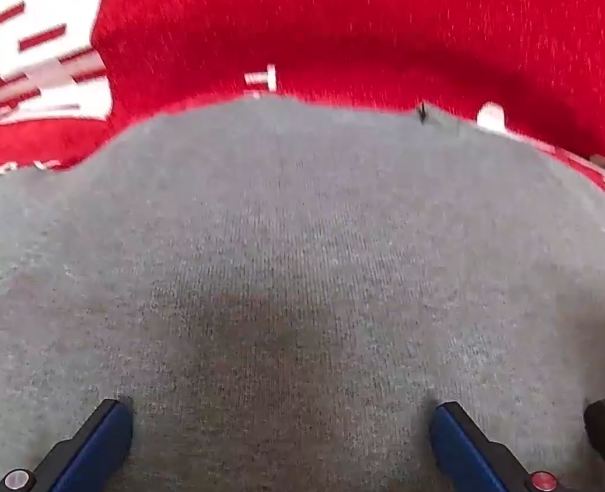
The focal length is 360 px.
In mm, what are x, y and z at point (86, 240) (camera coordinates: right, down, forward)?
(-109, -6, 158)

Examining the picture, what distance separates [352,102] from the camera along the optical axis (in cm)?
33.8

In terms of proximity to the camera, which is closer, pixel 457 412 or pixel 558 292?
pixel 457 412

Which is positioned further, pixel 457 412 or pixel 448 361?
pixel 448 361

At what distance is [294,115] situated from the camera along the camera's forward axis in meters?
0.271

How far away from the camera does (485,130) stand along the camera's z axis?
28.7 centimetres

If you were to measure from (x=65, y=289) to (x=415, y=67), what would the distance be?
0.345 metres

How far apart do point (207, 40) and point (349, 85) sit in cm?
14.9

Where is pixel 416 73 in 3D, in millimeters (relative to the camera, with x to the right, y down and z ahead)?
(115, -177, 320)

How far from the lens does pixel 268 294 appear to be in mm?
136

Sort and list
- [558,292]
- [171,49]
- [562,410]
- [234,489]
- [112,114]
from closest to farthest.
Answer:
[234,489] < [562,410] < [558,292] < [171,49] < [112,114]

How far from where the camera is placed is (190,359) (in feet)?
0.374

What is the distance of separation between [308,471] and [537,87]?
38.7cm

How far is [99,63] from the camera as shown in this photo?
32.4 centimetres

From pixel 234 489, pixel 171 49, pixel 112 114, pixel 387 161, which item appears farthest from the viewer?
pixel 112 114

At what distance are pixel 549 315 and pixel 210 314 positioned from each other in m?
0.152

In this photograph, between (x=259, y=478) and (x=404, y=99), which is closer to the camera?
(x=259, y=478)

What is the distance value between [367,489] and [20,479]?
9.6cm

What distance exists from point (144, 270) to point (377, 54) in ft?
0.971

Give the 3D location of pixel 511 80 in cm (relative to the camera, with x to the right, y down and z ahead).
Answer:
(21.1, -17.5, 29.2)

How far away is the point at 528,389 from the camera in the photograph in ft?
0.367

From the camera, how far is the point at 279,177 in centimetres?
19.9

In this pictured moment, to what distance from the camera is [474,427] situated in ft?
0.276
